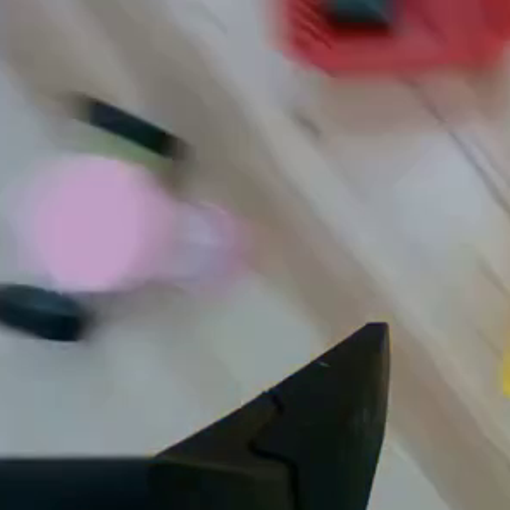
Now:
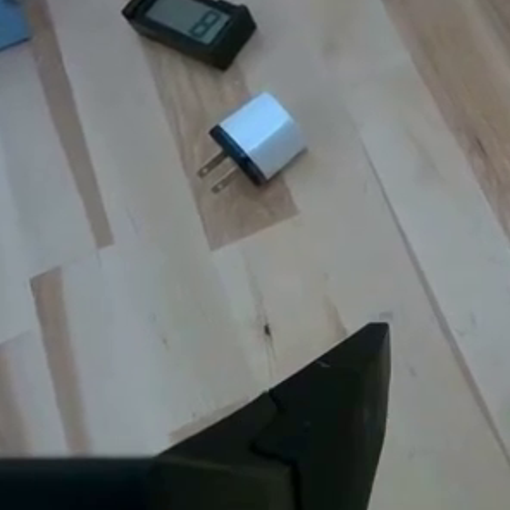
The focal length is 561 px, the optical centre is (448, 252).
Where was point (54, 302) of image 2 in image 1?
out of view
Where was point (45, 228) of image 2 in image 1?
out of view
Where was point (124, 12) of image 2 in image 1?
out of view
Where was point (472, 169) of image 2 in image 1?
[10, 76]
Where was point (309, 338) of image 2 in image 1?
out of view
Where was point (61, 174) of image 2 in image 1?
out of view
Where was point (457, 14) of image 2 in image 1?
out of view
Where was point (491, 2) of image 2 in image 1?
out of view
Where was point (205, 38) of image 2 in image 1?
out of view
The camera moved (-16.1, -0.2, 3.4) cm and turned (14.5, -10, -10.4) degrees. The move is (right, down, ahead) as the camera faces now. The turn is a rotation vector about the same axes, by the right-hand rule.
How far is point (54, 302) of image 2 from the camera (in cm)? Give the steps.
In image 1: out of view, so can't triangulate
Depth by eye: about 26.9 cm
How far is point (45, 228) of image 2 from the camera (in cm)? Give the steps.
In image 1: out of view, so can't triangulate
Depth by eye: about 28.2 cm
